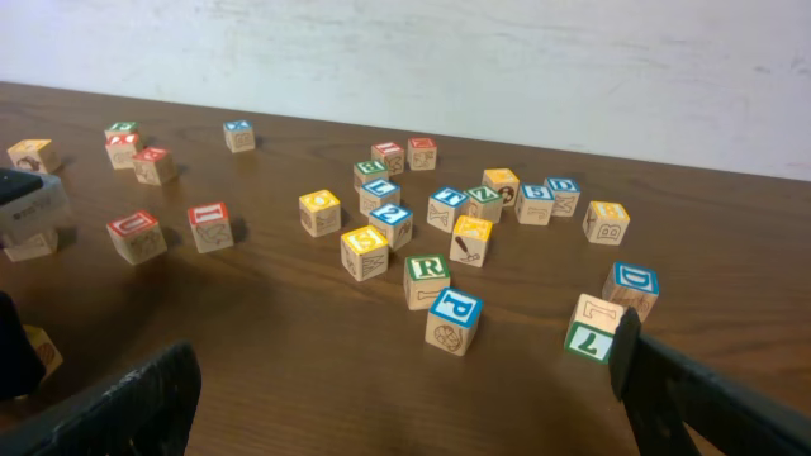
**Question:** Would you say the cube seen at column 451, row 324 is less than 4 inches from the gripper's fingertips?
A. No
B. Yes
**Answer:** A

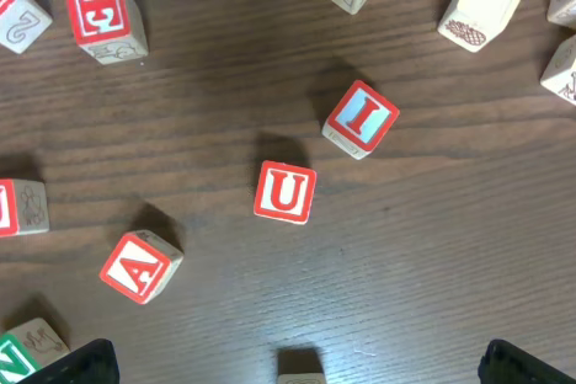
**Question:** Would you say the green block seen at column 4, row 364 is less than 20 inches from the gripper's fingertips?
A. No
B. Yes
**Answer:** B

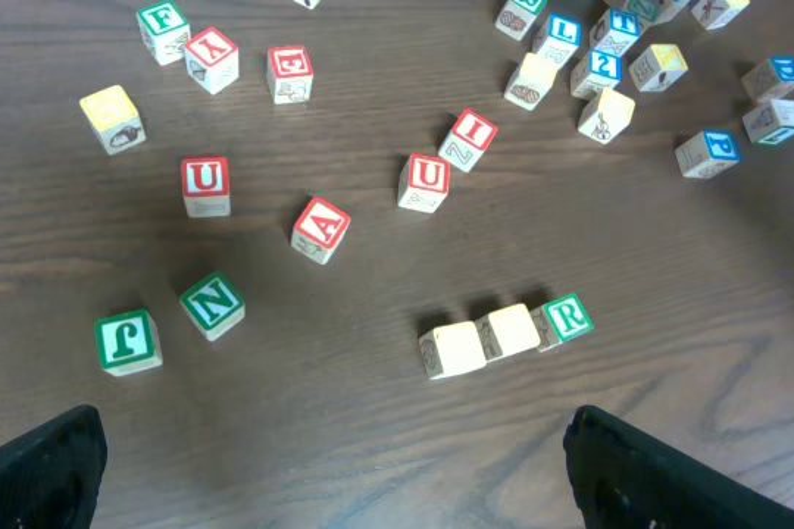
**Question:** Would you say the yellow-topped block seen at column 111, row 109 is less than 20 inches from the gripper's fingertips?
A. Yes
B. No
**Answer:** A

